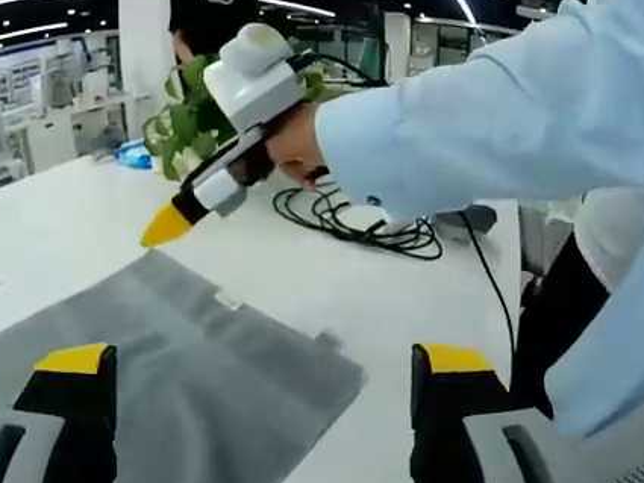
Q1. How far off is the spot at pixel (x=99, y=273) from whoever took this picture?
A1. 373 mm

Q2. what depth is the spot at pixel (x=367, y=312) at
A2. 370 mm

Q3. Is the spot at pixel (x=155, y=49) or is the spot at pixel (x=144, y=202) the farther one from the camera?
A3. The spot at pixel (x=155, y=49)

